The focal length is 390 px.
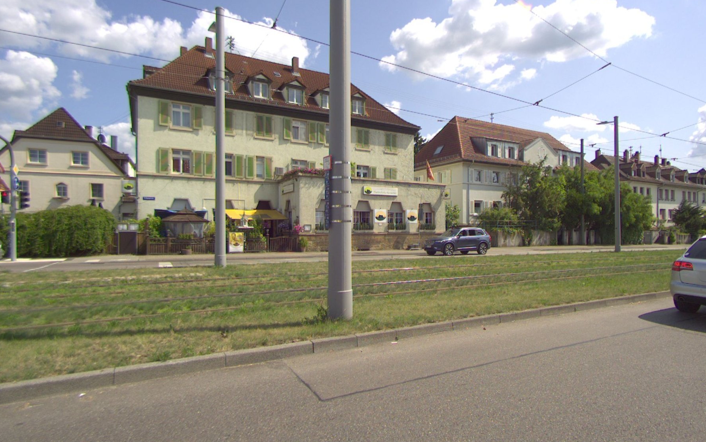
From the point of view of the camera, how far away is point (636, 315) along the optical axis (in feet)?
21.5

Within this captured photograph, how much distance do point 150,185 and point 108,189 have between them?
18.5 meters

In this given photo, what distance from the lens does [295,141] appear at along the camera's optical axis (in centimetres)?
3065

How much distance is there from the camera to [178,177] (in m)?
26.7

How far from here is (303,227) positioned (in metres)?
26.2

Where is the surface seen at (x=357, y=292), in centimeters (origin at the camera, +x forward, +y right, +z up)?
(841, 10, -148)

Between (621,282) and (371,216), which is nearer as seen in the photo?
(621,282)

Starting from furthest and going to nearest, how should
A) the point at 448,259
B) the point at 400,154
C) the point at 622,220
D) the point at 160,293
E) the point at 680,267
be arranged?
the point at 622,220
the point at 400,154
the point at 448,259
the point at 160,293
the point at 680,267

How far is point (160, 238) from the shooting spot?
22.4 m

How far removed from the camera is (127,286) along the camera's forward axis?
941cm

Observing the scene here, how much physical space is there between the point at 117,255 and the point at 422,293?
1737 cm

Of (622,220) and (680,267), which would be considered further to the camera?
(622,220)

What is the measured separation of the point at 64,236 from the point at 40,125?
84.1ft

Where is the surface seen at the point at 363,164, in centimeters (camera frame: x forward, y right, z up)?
(3431, 97, 476)

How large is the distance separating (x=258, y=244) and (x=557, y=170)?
125ft

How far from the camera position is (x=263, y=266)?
13.1m

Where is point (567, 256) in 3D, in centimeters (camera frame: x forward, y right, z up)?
(1897, 1066, -169)

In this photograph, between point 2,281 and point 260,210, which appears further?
point 260,210

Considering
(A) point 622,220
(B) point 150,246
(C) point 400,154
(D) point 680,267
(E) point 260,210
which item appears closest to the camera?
(D) point 680,267

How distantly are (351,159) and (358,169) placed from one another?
19.1 ft

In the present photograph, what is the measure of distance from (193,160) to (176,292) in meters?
20.8

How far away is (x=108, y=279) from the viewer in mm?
10439

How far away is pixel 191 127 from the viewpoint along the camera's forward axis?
1067 inches
